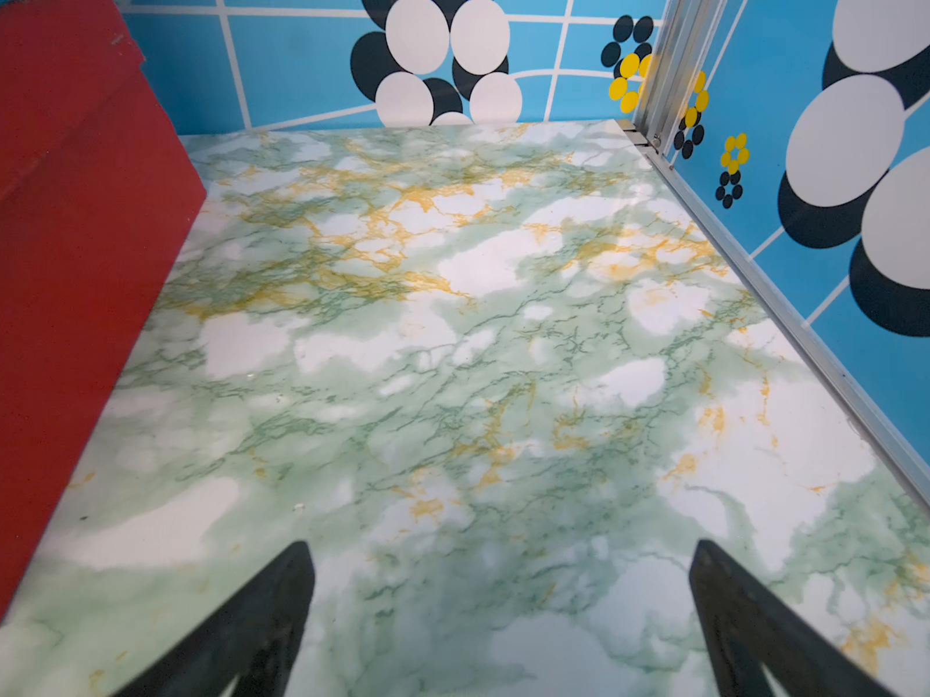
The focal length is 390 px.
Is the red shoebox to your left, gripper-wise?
yep
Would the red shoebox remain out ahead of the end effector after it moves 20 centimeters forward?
nope
